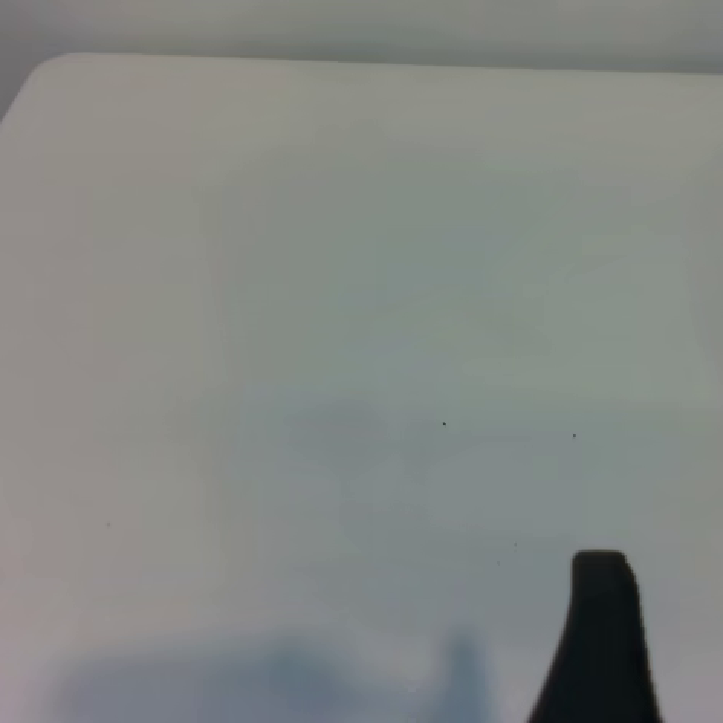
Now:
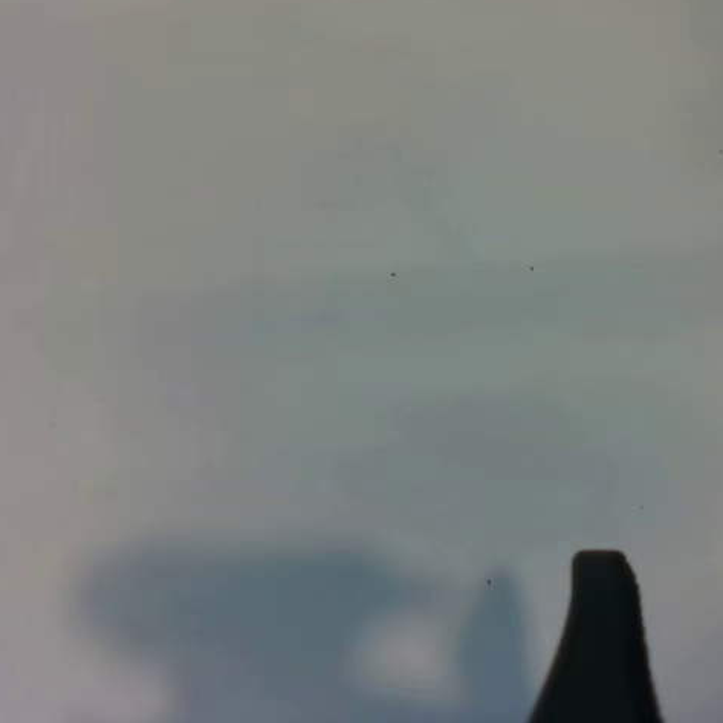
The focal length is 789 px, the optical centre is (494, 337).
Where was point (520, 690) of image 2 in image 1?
out of view
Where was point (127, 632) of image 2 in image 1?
out of view
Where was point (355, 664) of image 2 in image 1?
out of view
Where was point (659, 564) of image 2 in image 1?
out of view
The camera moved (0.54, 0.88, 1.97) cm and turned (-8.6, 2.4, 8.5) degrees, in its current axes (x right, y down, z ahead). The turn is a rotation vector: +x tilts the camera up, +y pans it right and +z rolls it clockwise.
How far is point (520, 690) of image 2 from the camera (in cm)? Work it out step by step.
Same point in image 1: out of view, so can't triangulate
Estimated depth ≈ 18.0 cm
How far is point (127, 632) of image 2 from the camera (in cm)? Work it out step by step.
Same point in image 1: out of view, so can't triangulate
Estimated depth ≈ 19.1 cm
